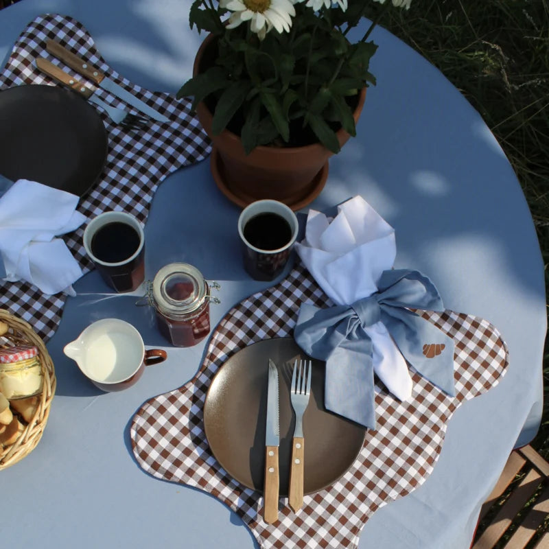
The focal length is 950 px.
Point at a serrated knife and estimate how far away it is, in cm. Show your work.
Location: (272, 449)
Edges: (271, 523), (272, 361)
Apparent span = √((272 - 271)² + (523 - 361)²) = 162 px
True span ≈ 20.5 cm
Distance from the camera = focal length · true span / apparent span = 950 · 20.5 / 162 = 120.2 cm
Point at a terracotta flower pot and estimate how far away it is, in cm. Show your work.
Location: (266, 161)
Edges: (200, 123), (324, 183)
Apparent span = √((324 - 200)² + (183 - 123)²) = 138 px
True span ≈ 18.1 cm
Distance from the camera = focal length · true span / apparent span = 950 · 18.1 / 138 = 124.6 cm
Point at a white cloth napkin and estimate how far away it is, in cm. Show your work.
Location: (356, 274)
Edges: (338, 207), (401, 399)
Apparent span = √((401 - 338)² + (399 - 207)²) = 202 px
True span ≈ 27.4 cm
Distance from the camera = focal length · true span / apparent span = 950 · 27.4 / 202 = 128.9 cm
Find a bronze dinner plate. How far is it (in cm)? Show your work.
Location: (249, 420)
Edges: (215, 376), (344, 472)
Apparent span = √((344 - 215)² + (472 - 376)²) = 161 px
True span ≈ 20.8 cm
Distance from the camera = focal length · true span / apparent span = 950 · 20.8 / 161 = 122.7 cm
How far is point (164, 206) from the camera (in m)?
1.336
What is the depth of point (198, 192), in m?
1.347
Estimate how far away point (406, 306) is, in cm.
125.8
